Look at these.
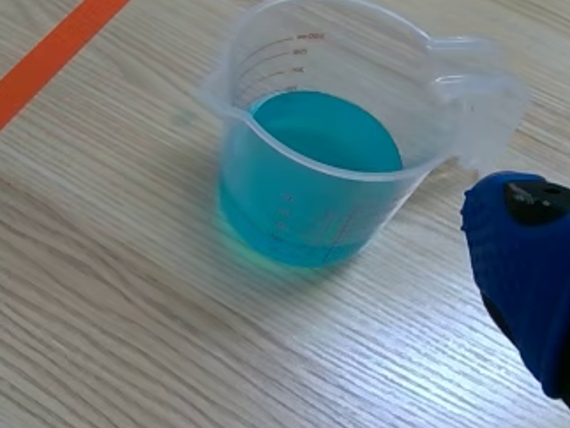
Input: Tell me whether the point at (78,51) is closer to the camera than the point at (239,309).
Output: no
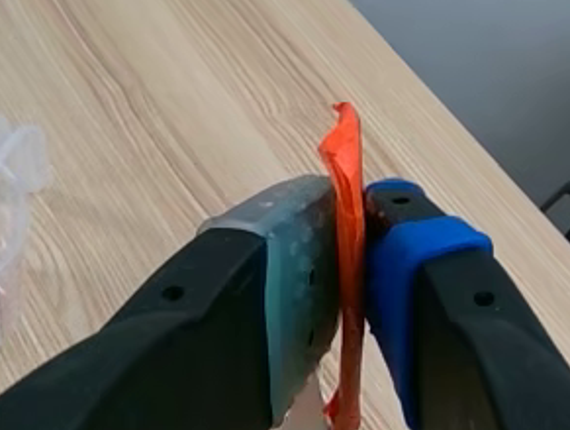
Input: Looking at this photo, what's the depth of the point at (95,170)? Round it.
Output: around 52 centimetres
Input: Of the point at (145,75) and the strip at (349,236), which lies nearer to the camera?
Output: the strip at (349,236)
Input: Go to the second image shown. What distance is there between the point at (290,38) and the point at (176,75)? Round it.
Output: around 10 centimetres
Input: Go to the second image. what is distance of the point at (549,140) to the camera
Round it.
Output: around 110 centimetres
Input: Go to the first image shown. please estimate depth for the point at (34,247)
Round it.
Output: around 30 centimetres
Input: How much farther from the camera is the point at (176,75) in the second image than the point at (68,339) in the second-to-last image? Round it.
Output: 29 centimetres
